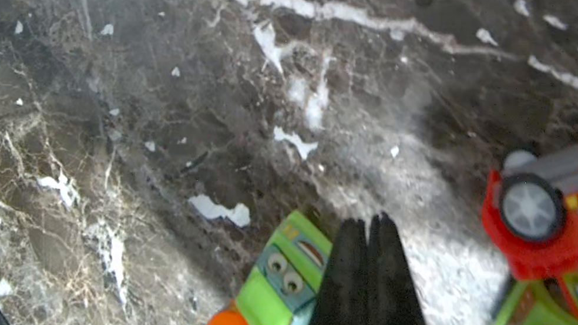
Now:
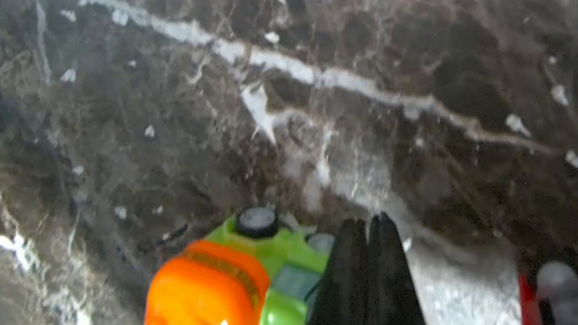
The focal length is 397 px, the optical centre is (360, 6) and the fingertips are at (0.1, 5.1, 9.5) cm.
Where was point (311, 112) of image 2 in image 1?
[312, 42]
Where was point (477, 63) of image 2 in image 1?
out of view
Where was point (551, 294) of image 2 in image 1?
[511, 170]
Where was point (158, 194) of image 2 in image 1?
[183, 126]
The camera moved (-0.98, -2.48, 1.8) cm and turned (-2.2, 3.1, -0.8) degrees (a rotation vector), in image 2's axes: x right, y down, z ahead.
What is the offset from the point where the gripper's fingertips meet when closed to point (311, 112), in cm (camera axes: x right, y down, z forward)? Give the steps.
In image 1: (312, 42)
Lens distortion: small
With the camera's turn undone = (312, 42) rotated by (2.2, -3.1, 0.8) degrees = (290, 26)
Disparity in y = 26 - 112 = -86 px
Pixels from centre = 26 - 6 = 20 px
Depth = (focal length · move down - pixels from centre · move ahead) / disparity = (397 · (-2.48) - 20 · 1.8) / (-86) = (-984.56 - 36) / (-86) = -1020.56 / (-86) = 11.9 cm
Right of the camera ≈ -1.5 cm
Down from the camera ≈ 3.0 cm
From the fingertips = (right, down, depth) - fingertips = (-1.5, 3.0, 11.9) - (0.1, 5.1, 9.5) = (-1.6, -2.1, 2.4) cm
Would closing now pinch that exact spot? no
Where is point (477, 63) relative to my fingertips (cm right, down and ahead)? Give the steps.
In image 1: out of view, so can't triangulate
Estimated depth ≈ 10.8 cm
Right of the camera ≈ 3.2 cm
Down from the camera ≈ 1.4 cm
From the fingertips = (right, down, depth) - fingertips = (3.2, 1.4, 10.8) - (0.1, 5.1, 9.5) = (3.1, -3.7, 1.3) cm
Would closing now pinch that exact spot? no
